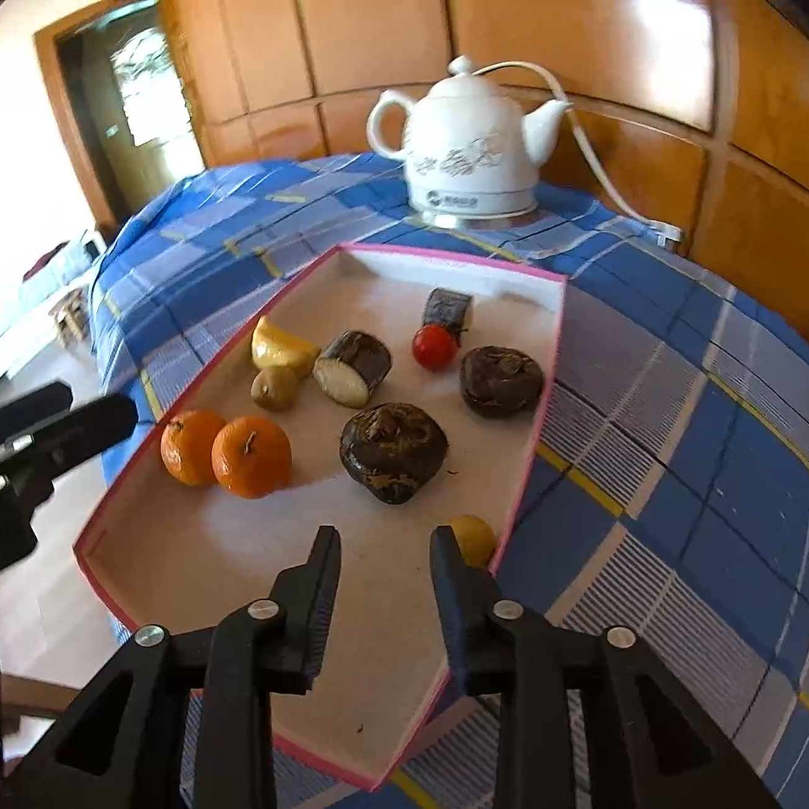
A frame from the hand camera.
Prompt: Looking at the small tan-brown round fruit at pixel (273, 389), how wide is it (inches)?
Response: 1.0 in wide.

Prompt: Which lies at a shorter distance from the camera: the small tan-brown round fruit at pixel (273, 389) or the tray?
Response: The tray is closer to the camera.

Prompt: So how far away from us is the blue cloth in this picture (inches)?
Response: Depth: 6.2 in.

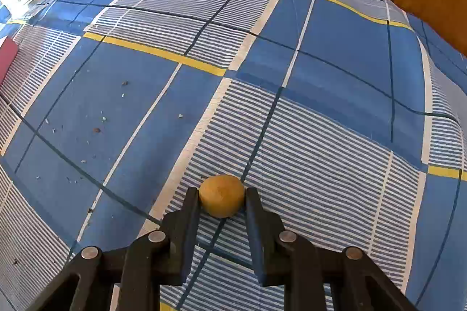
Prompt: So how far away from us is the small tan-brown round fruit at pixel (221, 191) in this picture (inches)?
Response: Depth: 4.3 in.

